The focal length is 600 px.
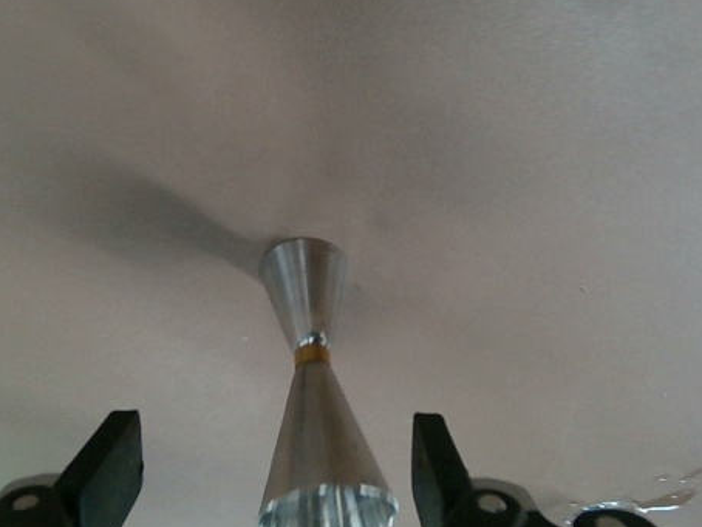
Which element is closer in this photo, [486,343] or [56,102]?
[56,102]

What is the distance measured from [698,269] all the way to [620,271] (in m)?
0.045

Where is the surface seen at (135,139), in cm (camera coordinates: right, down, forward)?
(-8.0, -4.6, 21.6)

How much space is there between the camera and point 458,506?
4.51 inches

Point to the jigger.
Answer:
(311,396)

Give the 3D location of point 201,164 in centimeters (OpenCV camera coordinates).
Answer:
(-5.8, -3.9, 22.9)

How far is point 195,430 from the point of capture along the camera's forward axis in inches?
14.61

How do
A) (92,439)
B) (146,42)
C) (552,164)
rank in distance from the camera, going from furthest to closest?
(552,164)
(146,42)
(92,439)

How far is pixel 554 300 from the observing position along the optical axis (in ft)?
1.073

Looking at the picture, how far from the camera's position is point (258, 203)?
0.247m

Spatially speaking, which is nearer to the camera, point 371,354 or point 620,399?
point 371,354

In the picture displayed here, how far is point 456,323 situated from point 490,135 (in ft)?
0.399

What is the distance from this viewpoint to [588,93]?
23.3 centimetres

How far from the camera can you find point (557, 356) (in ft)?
1.207

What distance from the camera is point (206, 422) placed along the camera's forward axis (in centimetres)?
36.7

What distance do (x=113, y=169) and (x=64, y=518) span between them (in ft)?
0.488

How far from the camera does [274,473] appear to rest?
0.204 m

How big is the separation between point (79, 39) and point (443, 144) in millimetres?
138
